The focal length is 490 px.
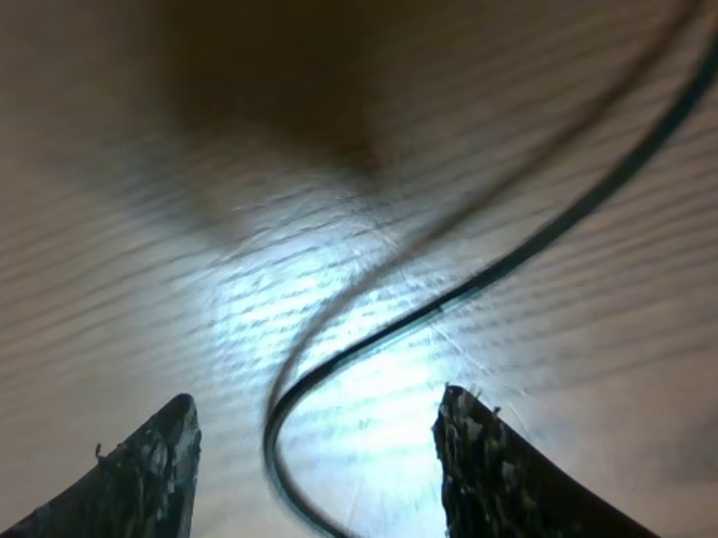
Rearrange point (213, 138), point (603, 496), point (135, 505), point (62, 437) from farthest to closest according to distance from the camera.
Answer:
point (603, 496), point (62, 437), point (213, 138), point (135, 505)

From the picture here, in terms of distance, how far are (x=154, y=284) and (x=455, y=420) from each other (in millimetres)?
84

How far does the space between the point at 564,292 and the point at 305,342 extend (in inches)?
2.86

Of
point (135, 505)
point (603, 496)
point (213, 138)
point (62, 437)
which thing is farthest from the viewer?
point (603, 496)

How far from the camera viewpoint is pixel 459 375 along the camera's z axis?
5.78 inches

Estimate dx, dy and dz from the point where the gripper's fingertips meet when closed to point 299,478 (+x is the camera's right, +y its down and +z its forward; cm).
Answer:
(-1.0, 3.4, 6.3)

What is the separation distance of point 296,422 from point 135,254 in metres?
0.07

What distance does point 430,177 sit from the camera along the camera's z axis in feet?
0.40

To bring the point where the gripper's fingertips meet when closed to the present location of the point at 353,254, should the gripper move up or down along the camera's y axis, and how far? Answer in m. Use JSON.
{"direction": "up", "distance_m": 0.038}

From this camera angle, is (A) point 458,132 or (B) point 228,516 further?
(B) point 228,516

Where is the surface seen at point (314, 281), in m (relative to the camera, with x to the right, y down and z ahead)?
(-0.012, 0.003, 0.131)

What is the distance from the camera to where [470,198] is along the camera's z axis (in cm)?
12.6

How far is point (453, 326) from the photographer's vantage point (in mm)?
140

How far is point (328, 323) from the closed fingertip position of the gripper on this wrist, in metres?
0.05

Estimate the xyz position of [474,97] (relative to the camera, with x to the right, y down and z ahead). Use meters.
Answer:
(0.027, -0.040, 0.117)

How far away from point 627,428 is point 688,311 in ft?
0.14

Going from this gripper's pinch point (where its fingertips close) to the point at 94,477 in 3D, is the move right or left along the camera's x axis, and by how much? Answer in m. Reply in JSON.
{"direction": "left", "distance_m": 0.025}

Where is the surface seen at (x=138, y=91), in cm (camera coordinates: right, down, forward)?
(-5.1, -4.1, 10.8)

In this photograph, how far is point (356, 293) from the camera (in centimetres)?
13.4

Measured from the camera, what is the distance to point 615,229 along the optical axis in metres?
0.13

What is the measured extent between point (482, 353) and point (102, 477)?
10.8cm

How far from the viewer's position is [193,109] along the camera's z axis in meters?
0.11

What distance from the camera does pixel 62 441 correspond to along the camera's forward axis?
14.4 cm

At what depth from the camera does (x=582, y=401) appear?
0.15m

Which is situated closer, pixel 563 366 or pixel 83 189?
pixel 83 189

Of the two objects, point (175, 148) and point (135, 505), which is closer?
point (135, 505)

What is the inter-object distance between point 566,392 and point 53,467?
0.537 feet
